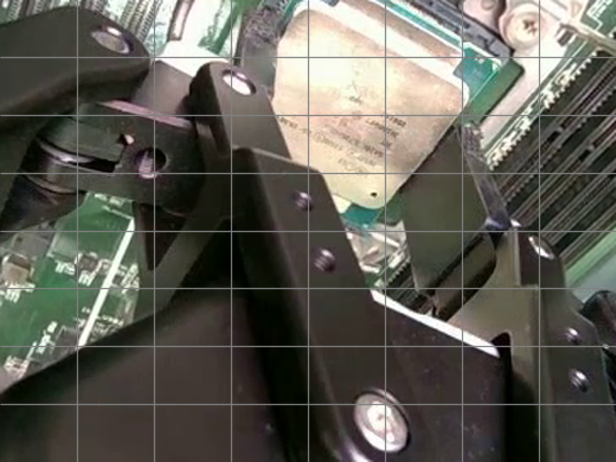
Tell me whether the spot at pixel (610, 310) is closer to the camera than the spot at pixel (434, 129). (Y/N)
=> Y
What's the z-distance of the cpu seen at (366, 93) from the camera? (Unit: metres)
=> 0.147 m
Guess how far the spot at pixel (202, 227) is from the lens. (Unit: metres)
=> 0.100 m
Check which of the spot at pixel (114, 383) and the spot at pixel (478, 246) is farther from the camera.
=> the spot at pixel (478, 246)
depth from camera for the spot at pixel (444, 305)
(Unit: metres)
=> 0.134 m
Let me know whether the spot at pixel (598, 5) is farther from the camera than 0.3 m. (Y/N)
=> N
